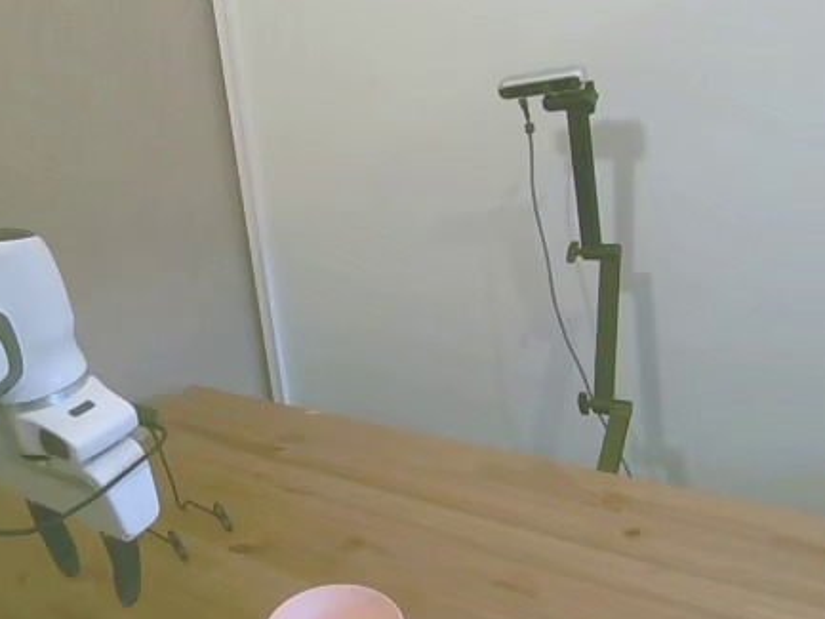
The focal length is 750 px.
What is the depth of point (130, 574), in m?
0.662
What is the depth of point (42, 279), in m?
0.583
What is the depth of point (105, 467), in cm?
58.5
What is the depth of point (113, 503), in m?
0.587
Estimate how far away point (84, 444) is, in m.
0.573
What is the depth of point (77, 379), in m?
0.617
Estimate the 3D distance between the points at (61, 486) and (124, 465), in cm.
8.2
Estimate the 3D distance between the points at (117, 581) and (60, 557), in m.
0.089
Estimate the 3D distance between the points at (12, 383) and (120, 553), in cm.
18.9
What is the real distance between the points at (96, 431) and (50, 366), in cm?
6.5
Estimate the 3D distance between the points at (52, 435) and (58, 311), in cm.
9.7
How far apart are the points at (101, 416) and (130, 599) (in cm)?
19.0
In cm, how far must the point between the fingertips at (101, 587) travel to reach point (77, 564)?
4.1
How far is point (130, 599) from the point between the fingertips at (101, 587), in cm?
4.9
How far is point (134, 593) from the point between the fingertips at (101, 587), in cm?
5.0
